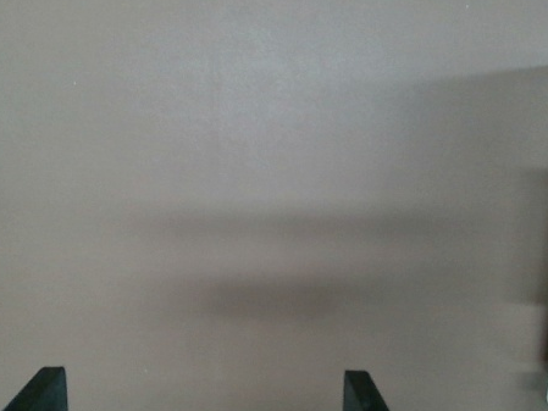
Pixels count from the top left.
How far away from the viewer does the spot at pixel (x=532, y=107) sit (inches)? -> 19.9 inches.
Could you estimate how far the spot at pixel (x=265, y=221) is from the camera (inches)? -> About 20.6 inches.
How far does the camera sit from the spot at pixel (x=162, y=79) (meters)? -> That's 0.502 meters.
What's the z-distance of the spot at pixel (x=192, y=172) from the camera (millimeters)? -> 517 millimeters.
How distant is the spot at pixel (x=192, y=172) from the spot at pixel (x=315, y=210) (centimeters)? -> About 14.2 centimeters apart.
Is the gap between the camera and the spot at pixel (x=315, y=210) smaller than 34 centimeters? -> nope
